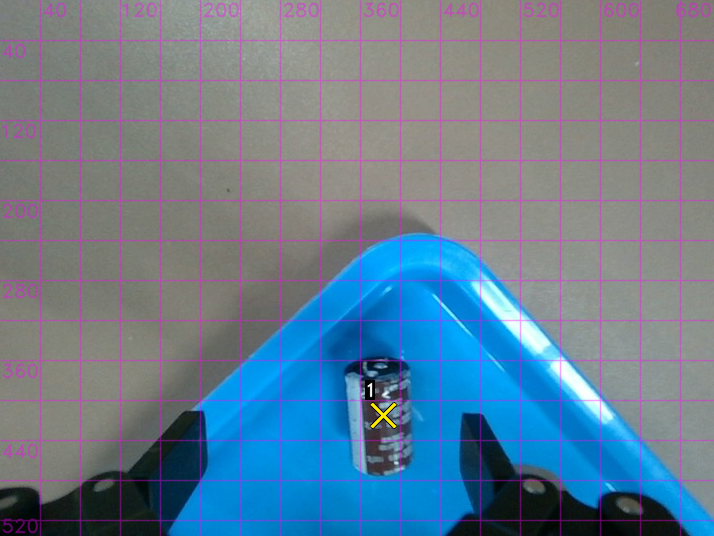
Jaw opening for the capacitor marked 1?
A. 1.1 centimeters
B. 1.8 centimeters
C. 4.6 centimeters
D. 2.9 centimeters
D
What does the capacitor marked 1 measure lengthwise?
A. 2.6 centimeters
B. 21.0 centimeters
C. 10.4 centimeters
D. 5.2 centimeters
D
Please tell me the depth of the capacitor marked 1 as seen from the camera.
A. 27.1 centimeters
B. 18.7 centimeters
B
